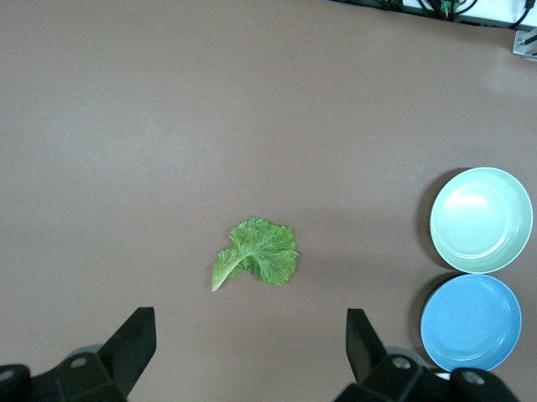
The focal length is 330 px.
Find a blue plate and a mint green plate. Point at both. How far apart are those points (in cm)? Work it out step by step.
Blue plate: at (472, 316), depth ≈ 62.6 cm
Mint green plate: at (482, 213), depth ≈ 61.1 cm
Offset in the image plane ≈ 19.9 cm
Depth offset = 62.6 − 61.1 = 1.5 cm
Distance = √(offset in the image plane² + depth offset²) = √(19.9² + 1.5²) = 20.0 cm
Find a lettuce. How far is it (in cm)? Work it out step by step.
Position in the image: (263, 250)
Opposite edges: (218, 255), (296, 249)
Span in the image = √((296 − 218)² + (255 − 249)²) = 78 px
Physical span ≈ 14.1 cm
Distance from the camera = focal length × physical span / span in the image = 330 × 14.1 / 78 = 59.7 cm
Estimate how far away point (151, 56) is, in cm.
55.8
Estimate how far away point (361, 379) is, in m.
0.123
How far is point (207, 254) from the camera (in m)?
0.590
